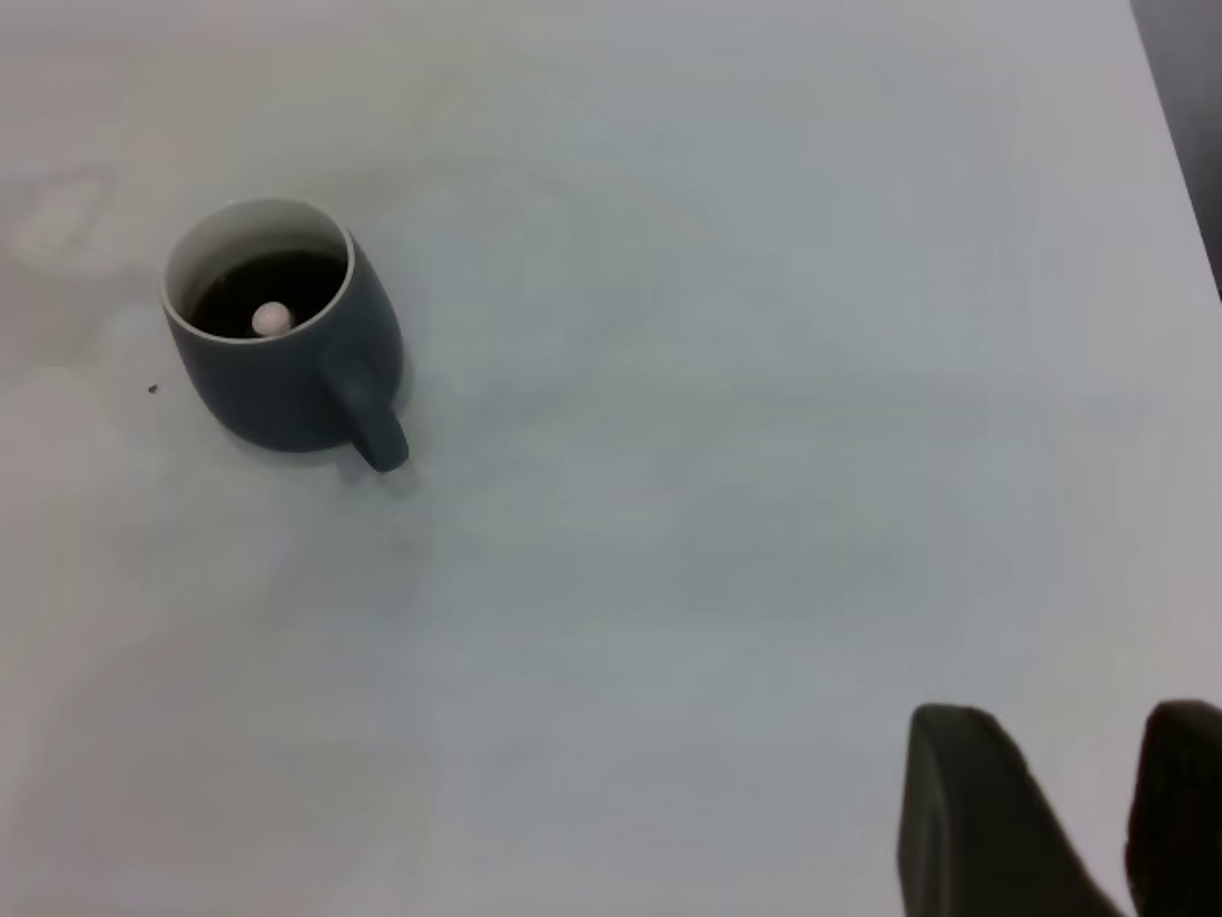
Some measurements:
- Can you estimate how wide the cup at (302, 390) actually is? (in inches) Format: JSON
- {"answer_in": 3.6}
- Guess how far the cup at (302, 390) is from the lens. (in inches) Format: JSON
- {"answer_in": 20.1}
